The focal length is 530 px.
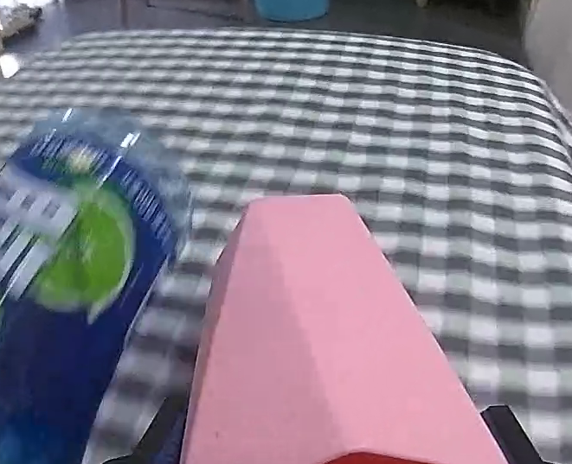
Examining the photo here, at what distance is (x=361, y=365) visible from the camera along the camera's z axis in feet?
0.318

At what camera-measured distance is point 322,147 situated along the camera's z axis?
264 mm

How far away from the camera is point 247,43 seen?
37.2cm

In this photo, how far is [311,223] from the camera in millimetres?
146

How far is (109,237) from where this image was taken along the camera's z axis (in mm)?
143

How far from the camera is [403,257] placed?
203 millimetres

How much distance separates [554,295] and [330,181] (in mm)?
111

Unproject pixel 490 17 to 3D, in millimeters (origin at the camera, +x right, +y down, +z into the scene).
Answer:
(804, -888, 1932)

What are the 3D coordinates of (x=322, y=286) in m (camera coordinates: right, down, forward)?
(0.008, 0.012, 0.119)

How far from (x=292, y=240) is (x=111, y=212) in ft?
0.174

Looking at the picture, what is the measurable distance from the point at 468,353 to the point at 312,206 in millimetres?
72

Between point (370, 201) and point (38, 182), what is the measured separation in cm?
13.9

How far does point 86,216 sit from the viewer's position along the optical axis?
139 millimetres

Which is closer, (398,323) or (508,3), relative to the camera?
(398,323)

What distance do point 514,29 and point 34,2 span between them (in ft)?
7.300

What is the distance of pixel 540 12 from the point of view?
1.469 metres

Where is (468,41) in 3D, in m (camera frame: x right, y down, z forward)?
(0.626, -0.686, 1.722)

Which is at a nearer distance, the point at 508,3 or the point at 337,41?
the point at 337,41

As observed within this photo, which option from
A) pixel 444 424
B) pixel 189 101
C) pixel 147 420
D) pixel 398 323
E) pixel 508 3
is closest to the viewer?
pixel 444 424

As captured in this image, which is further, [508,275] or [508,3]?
[508,3]

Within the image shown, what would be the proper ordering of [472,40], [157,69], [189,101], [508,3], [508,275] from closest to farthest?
[508,275], [189,101], [157,69], [472,40], [508,3]

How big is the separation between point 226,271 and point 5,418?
6.6 centimetres

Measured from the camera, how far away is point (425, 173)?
0.245 meters
